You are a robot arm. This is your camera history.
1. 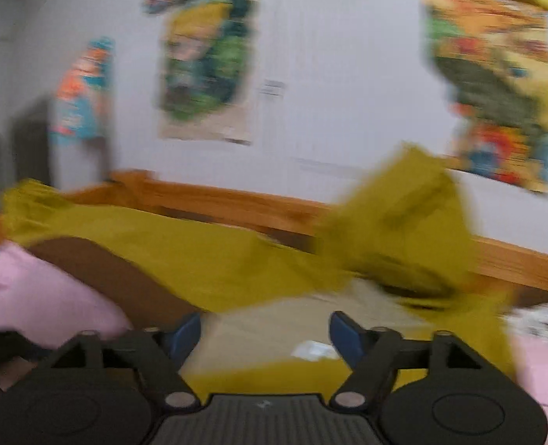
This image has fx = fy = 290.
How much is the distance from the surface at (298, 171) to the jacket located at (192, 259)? 25.2 centimetres
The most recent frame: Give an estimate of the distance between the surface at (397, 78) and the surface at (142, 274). 50.4 centimetres
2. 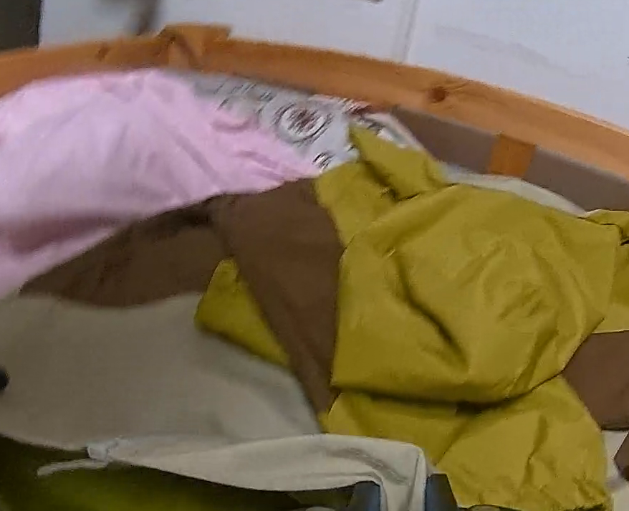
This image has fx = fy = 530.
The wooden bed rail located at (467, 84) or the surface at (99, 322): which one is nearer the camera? The surface at (99, 322)
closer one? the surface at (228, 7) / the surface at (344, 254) The surface at (344, 254)
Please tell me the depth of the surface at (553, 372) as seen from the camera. 31.5 centimetres
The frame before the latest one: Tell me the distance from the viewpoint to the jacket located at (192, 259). 43.4 centimetres
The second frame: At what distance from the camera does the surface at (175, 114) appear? 54.7 centimetres
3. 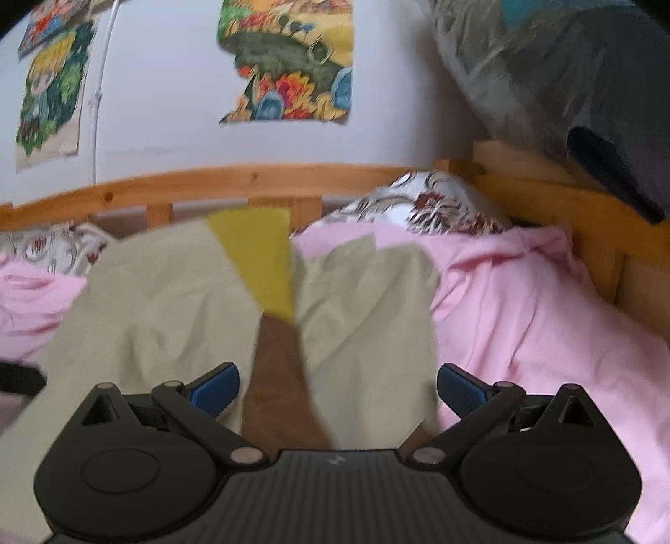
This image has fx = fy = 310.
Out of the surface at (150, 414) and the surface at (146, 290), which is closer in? The surface at (150, 414)
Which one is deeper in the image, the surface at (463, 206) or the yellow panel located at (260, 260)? The surface at (463, 206)
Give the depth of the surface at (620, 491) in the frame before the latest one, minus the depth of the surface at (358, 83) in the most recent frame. -21.8 centimetres
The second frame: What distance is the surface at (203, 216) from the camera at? 49.0 centimetres
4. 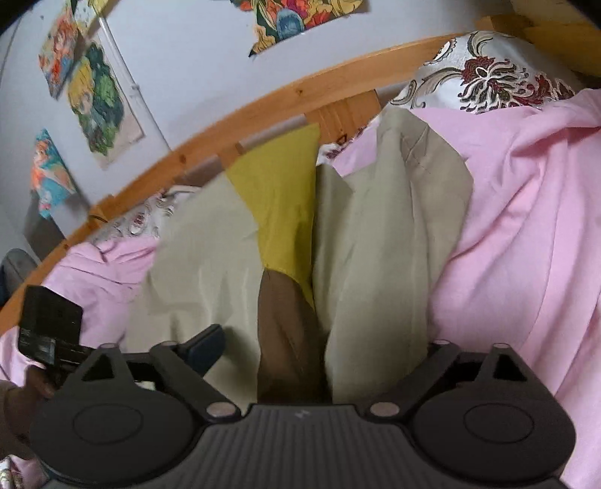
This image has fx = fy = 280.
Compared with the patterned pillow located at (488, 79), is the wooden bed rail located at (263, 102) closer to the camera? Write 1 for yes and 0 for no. 0
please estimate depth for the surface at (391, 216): 9.7 centimetres
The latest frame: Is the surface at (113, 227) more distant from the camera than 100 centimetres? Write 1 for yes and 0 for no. 0
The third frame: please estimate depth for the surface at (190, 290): 18.7 centimetres
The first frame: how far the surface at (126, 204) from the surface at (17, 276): 35.9 centimetres
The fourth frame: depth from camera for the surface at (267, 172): 16.7 centimetres
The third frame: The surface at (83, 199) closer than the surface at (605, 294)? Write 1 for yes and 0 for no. 0
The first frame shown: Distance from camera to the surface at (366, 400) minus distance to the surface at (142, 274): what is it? -32.0 centimetres
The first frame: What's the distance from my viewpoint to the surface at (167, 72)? 60.8 centimetres
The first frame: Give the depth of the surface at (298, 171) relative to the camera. 53.8 centimetres
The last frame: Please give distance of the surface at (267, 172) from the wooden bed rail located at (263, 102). 30.3 centimetres
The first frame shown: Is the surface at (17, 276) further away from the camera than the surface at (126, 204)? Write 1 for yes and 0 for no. 0
